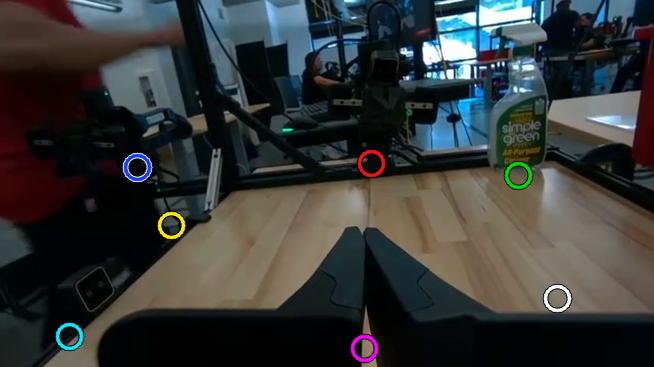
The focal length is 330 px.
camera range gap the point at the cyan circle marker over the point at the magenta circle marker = 6.8 centimeters
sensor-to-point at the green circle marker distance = 65.3 centimeters
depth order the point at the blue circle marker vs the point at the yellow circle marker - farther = The point at the blue circle marker
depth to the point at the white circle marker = 32.7 centimeters
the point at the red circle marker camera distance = 75.6 centimeters
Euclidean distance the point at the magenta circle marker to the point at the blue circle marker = 74.6 centimeters
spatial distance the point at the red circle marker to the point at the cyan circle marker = 58.9 centimeters
